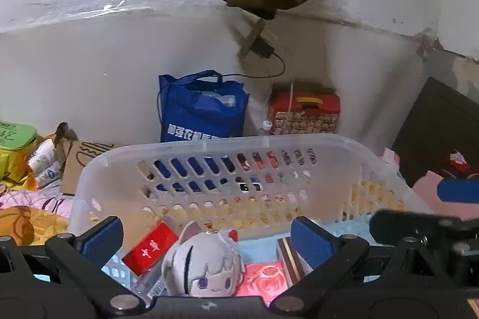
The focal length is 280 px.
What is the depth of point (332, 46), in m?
0.857
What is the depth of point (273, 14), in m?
0.695
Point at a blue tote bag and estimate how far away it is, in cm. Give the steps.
Pixel: (203, 108)
Edge pixels: (158, 108), (248, 102)
Size in pixels = sqrt((248 - 158)^2 + (108 - 102)^2) = 90 px
True size ≈ 27.1 cm
Distance from the camera = focal length * true size / size in pixels = 280 * 27.1 / 90 = 84.3 cm
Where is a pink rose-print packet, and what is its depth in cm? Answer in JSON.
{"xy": [263, 280], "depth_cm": 23.8}
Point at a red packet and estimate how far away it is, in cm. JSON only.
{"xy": [150, 250], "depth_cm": 24.0}
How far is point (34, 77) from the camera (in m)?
0.777
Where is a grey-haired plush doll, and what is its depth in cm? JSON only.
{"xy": [203, 265], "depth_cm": 20.3}
